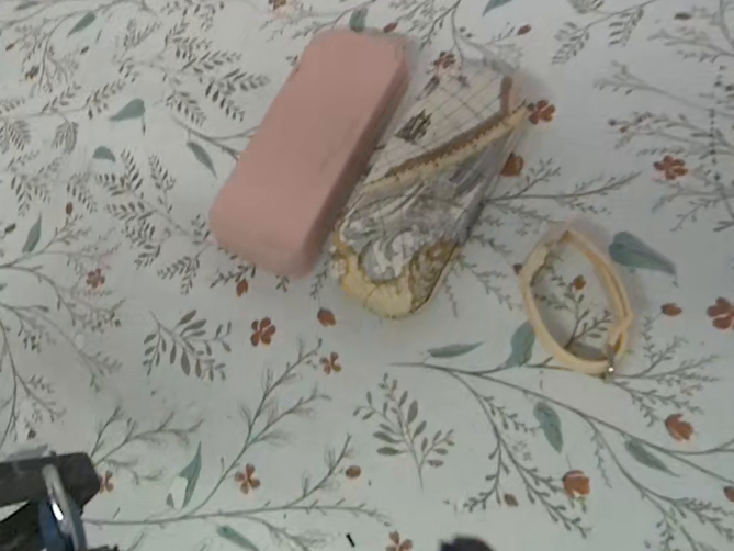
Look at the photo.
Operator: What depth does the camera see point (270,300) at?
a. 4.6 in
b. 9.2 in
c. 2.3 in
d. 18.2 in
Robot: d
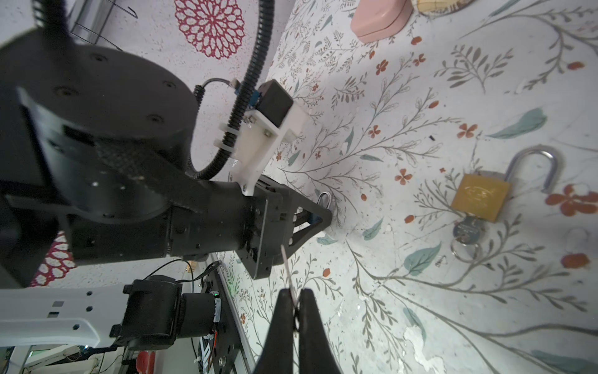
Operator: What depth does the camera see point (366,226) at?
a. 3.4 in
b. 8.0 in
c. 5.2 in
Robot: b
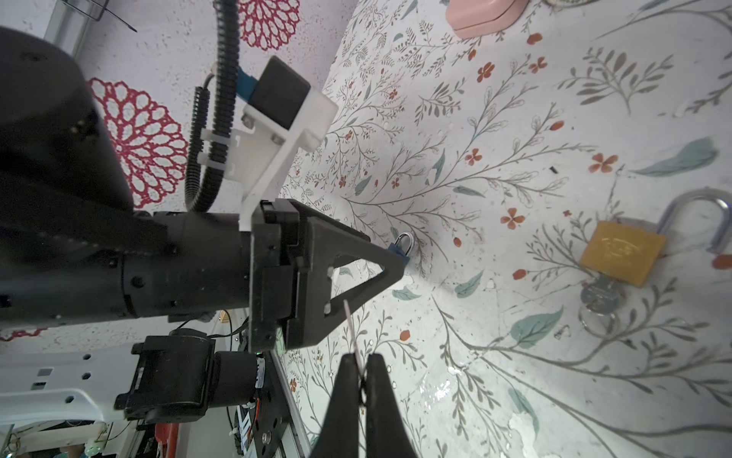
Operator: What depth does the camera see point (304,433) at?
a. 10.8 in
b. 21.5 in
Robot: a
